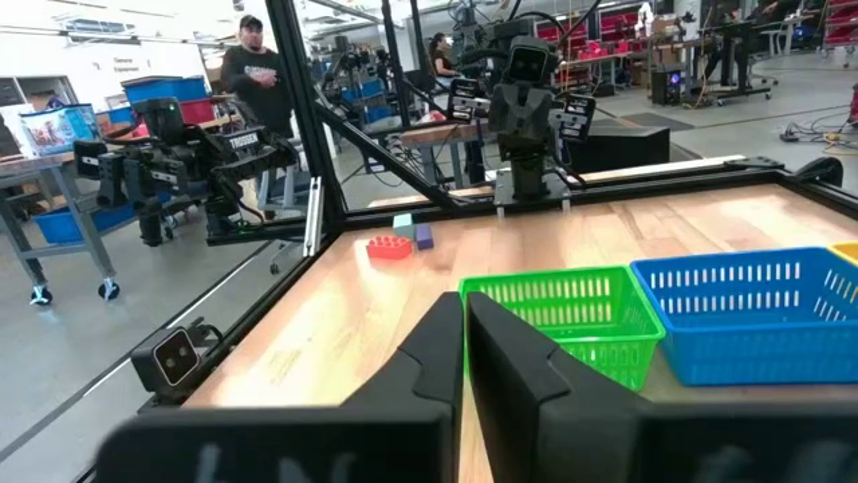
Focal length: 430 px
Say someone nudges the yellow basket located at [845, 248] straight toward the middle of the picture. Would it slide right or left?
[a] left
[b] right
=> [a]
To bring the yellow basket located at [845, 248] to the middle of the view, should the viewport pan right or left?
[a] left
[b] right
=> [b]
